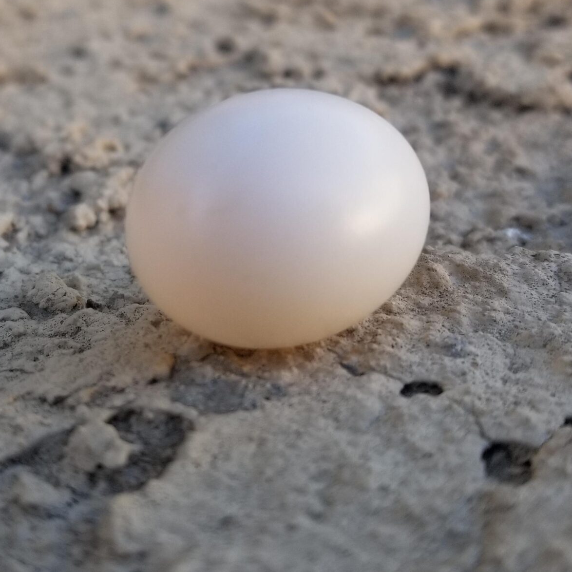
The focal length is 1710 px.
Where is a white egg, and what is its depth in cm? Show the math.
Position in the image: (277, 218)
Edges: (130, 252), (427, 182)
Span in pixels = √((427 − 130)² + (252 − 182)²) = 305 px
Real span ≈ 1.6 cm
Distance from the camera = focal length × real span ÷ span in pixels = 1710 × 1.6 ÷ 305 = 9.0 cm
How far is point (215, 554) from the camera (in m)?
0.08
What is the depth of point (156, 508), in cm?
8.4
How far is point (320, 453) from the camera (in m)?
0.09
